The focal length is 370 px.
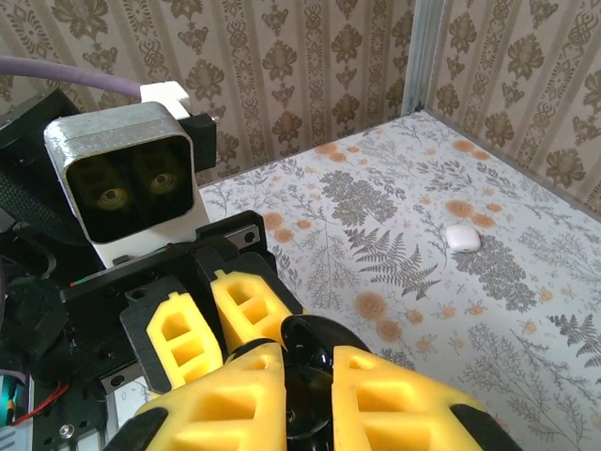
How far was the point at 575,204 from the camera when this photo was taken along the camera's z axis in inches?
23.31

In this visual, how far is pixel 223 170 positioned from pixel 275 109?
16.4 centimetres

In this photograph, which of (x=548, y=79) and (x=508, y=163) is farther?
(x=508, y=163)

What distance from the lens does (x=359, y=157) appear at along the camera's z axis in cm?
70.5

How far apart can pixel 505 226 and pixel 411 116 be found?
0.348 m

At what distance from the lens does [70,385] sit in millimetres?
418

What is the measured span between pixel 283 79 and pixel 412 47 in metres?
0.301

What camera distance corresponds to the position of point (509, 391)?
39.2 cm

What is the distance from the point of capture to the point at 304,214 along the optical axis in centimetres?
60.5

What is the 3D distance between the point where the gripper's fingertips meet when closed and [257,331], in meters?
0.047

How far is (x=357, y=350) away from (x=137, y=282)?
4.13 inches

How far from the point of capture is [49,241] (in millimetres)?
226

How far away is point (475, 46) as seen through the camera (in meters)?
0.684

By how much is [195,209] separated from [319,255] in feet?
1.258

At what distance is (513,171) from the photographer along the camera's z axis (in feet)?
2.123

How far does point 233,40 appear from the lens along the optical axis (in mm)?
612

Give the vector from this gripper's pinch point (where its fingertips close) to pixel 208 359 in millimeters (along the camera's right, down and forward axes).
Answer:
(-34, 11, 32)

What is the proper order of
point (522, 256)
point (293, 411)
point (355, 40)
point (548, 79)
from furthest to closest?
point (355, 40)
point (548, 79)
point (522, 256)
point (293, 411)

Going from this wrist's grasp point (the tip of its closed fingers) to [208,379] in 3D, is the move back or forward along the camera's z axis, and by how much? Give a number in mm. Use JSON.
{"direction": "back", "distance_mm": 20}

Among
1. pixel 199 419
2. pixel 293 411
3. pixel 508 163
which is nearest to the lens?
pixel 199 419

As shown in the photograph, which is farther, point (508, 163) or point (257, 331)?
point (508, 163)

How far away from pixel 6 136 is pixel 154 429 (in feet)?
0.575

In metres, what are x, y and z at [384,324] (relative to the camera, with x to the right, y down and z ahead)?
(0.102, 0.124, 0.458)

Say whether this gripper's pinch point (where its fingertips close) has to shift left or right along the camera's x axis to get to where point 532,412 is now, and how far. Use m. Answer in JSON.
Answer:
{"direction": "right", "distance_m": 0.237}

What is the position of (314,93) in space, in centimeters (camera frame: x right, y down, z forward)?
(2.2, -26.8, 74.6)

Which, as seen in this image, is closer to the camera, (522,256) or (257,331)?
(257,331)

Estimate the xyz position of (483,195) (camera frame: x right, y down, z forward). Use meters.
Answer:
(0.300, -0.049, 0.607)
